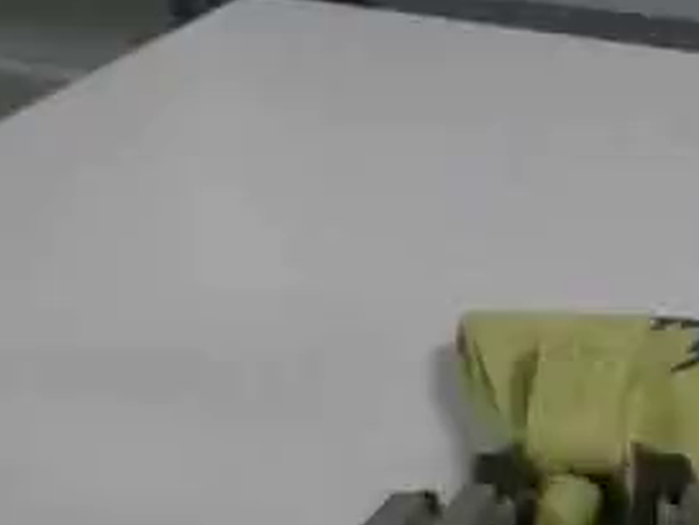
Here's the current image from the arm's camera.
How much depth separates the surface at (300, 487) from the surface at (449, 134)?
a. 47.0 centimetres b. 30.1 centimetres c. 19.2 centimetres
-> c
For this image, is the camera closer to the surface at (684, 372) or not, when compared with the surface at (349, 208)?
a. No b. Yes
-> b
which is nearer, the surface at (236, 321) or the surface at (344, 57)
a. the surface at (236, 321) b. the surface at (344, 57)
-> a
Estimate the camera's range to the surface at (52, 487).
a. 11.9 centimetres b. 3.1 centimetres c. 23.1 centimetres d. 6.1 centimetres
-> c
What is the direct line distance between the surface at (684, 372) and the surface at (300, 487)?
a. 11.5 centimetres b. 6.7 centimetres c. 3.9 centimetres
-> a
